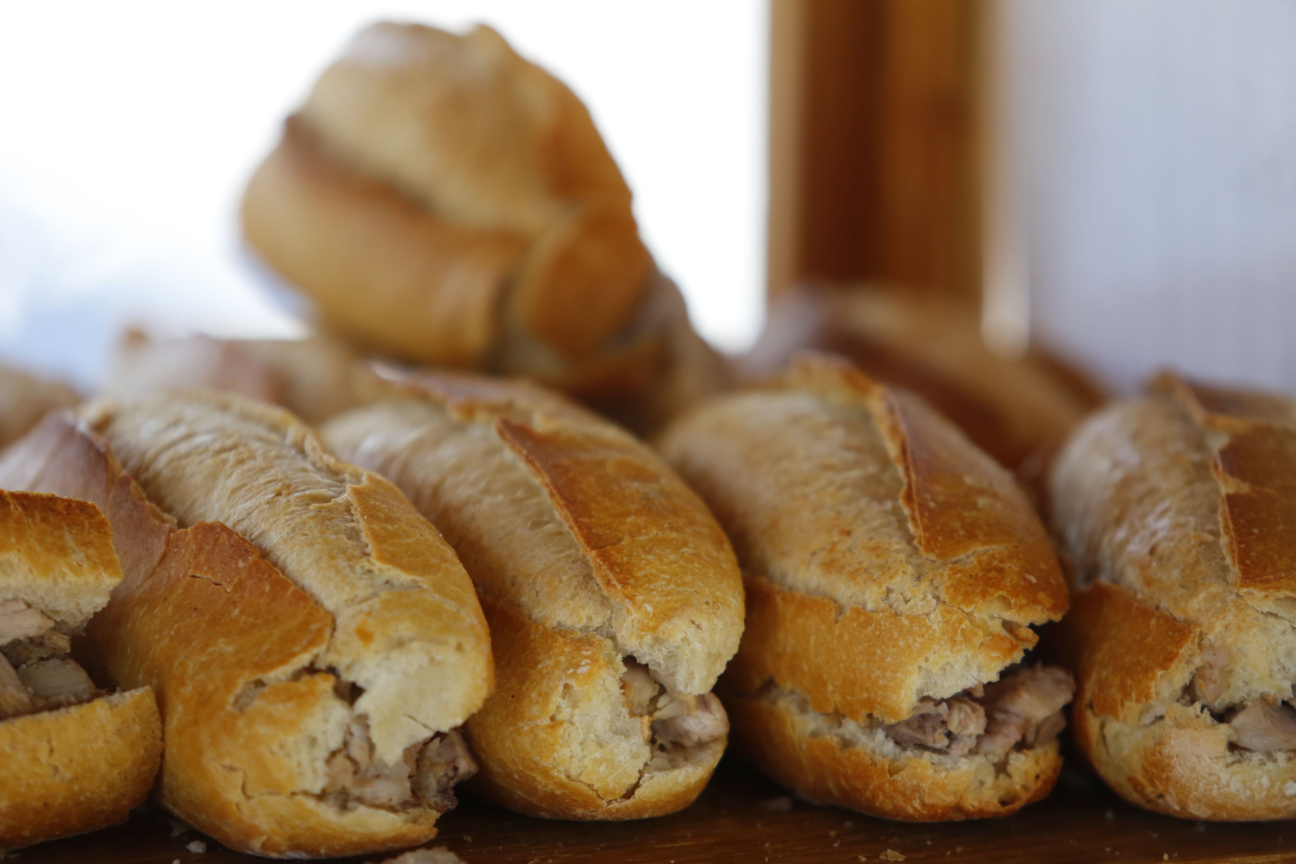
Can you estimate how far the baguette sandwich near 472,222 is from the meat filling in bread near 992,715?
about 0.186 metres
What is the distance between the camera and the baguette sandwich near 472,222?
about 0.432 metres
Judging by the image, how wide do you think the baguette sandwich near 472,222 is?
about 0.081 metres
